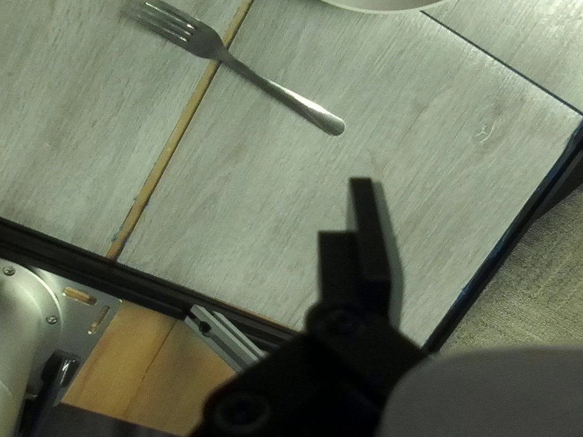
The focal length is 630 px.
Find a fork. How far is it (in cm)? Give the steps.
Location: (175, 25)
Edge pixels: (139, 5), (345, 123)
Size in pixels = sqrt((345 - 139)^2 + (123 - 5)^2) = 237 px
True size ≈ 17.9 cm
Distance from the camera = focal length * true size / size in pixels = 630 * 17.9 / 237 = 47.6 cm
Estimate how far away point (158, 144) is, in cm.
48.9
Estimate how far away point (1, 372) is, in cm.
40.3
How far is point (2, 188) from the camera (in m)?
0.480
